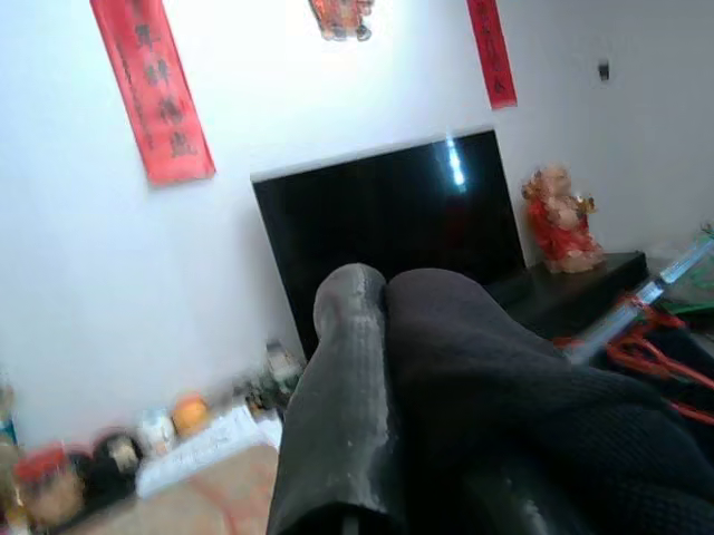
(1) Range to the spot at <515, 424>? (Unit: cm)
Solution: Approx. 7.9 centimeters
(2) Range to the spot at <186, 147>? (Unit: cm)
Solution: Approx. 122.8 centimeters
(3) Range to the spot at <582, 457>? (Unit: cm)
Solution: Approx. 7.4 centimeters
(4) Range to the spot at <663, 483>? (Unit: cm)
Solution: Approx. 7.0 centimeters
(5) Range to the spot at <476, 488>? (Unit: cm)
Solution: Approx. 7.8 centimeters
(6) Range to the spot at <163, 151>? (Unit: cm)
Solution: Approx. 119.7 centimeters
